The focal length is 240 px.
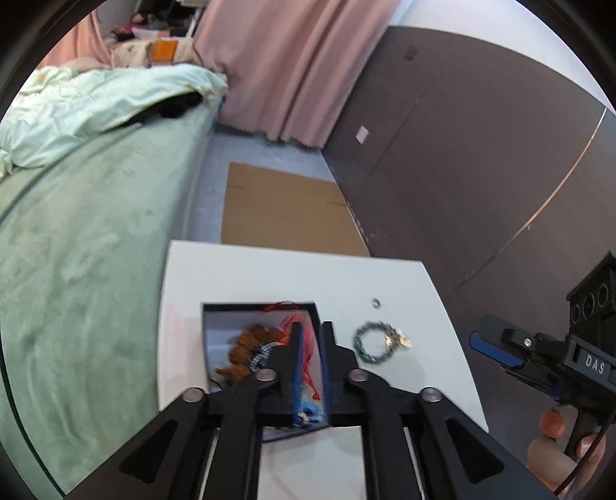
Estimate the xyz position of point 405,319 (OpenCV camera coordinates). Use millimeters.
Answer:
(148, 80, 342)

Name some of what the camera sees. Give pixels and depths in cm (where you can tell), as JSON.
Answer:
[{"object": "green bed", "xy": [77, 250]}, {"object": "dark bead bracelet", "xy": [370, 344]}, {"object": "silvery chain", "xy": [262, 352]}, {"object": "red cord bracelet", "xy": [306, 346]}, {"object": "small ring", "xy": [376, 303]}, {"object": "white table", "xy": [270, 273], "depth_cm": 29.8}]

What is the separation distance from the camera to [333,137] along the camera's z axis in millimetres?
1534

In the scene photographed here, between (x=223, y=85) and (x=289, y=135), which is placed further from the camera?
(x=289, y=135)

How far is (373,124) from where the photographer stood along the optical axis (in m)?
1.129

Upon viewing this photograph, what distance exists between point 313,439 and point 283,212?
1.013 metres

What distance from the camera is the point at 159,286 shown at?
9.34 inches

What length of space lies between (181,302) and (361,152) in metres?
1.302

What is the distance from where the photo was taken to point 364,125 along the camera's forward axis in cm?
120.8

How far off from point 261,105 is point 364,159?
0.764 m

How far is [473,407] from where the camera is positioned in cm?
27.2

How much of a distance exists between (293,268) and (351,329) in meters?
0.111

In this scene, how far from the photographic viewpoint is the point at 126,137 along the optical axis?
0.354 m

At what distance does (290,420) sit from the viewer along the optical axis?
6.4 cm

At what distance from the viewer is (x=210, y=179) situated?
1053mm

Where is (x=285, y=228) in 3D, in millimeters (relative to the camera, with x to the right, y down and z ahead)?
(-110, -173, 1038)

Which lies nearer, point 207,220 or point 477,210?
point 477,210

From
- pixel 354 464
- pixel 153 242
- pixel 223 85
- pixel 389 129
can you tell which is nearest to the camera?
pixel 354 464
